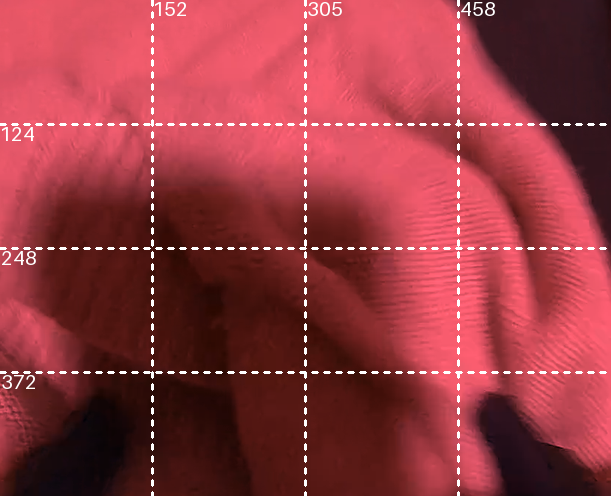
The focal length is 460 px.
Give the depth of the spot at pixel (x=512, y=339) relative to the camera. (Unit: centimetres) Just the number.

10.2

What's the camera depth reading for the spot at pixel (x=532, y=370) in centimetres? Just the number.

9.7

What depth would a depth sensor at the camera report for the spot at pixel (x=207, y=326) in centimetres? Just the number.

12.4

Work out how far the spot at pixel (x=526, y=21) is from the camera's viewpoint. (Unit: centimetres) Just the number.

19.5

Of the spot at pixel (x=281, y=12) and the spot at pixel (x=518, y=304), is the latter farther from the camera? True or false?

false

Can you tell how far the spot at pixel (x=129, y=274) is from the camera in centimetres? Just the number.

12.6

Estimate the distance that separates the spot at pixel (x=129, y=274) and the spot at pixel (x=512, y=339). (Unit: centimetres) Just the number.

10.6

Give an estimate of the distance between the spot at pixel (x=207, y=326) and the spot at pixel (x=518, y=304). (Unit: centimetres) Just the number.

8.3

